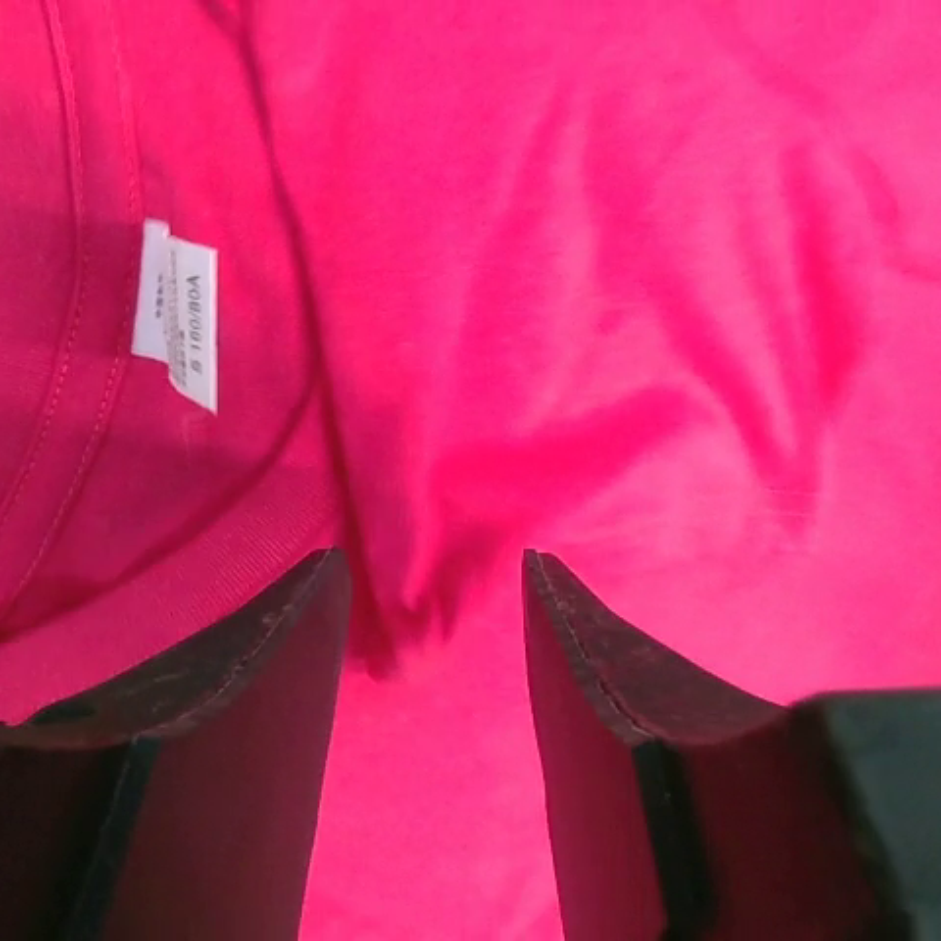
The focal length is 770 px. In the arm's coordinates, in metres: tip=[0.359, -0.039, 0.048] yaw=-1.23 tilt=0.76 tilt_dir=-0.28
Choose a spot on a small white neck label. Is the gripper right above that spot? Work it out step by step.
Small white neck label: pixel (177, 295)
Spot straight below the gripper: (381, 525)
Gap right in the picture: about -0.041 m
Gap up in the picture: about 0.052 m
Picture right, in the arm's axes = (cos(yaw), sin(yaw)) = (cos(-1.23), sin(-1.23)) = (0.334, -0.942)
Picture up, in the arm's axes = (-sin(yaw), cos(yaw)) = (0.942, 0.334)
Move = gap right * picture right + gap up * picture up = -0.041 * (0.334, -0.942) + 0.052 * (0.942, 0.334) = (0.035, 0.056) m
New position = tip + move = (0.359, -0.039) + (0.035, 0.056) = (0.394, 0.017) m
Length of the move = sqrt(0.035^2 + 0.056^2) = 0.066 m
Lined up (within 0.02 m)? 0.066 >= 0.02, so no
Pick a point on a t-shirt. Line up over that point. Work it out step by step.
T-shirt: pixel (687, 298)
Spot straight below the gripper: (381, 525)
Gap right in the picture: about 0.092 m
Gap up in the picture: about 0.046 m
Picture right, in the arm's axes = (cos(yaw), sin(yaw)) = (cos(-1.23), sin(-1.23)) = (0.334, -0.942)
Picture up, in the arm's axes = (-sin(yaw), cos(yaw)) = (0.942, 0.334)
Move = gap right * picture right + gap up * picture up = 0.092 * (0.334, -0.942) + 0.046 * (0.942, 0.334) = (0.074, -0.071) m
New position = tip + move = (0.359, -0.039) + (0.074, -0.071) = (0.433, -0.110) m
Length of the move = sqrt(0.074^2 + (-0.071)^2) = 0.103 m
Lined up already (within 0.02 m)? 0.103 >= 0.02, so no
